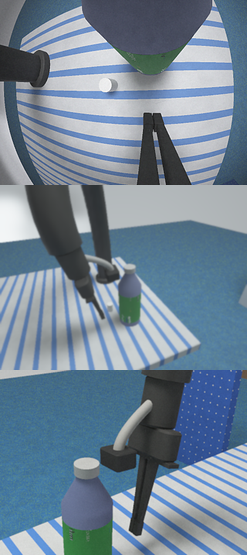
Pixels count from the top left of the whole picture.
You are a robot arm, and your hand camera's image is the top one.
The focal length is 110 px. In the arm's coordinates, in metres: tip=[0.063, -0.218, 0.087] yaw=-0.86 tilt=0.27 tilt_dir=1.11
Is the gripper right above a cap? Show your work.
Cap: pixel (107, 85)
Going straight down, the gripper lands at: (151, 109)
Error right in the image ≈ -0.058 m
Error up in the image ≈ 0.034 m
Image right, in the arm's axes = (cos(yaw), sin(yaw)) = (cos(-0.86), sin(-0.86)) = (0.652, -0.758)
Image up, in the arm's axes = (-sin(yaw), cos(yaw)) = (0.758, 0.652)
Move = error right × image right + error up × image up = -0.058 × (0.652, -0.758) + 0.034 × (0.758, 0.652) = (-0.012, 0.066) m
New position = tip + move = (0.063, -0.218) + (-0.012, 0.066) = (0.051, -0.152) m
Distance to move = √((-0.012)² + 0.066²) = 0.067 m
Lined up (within 0.02 m)? 0.067 ≥ 0.02, so no
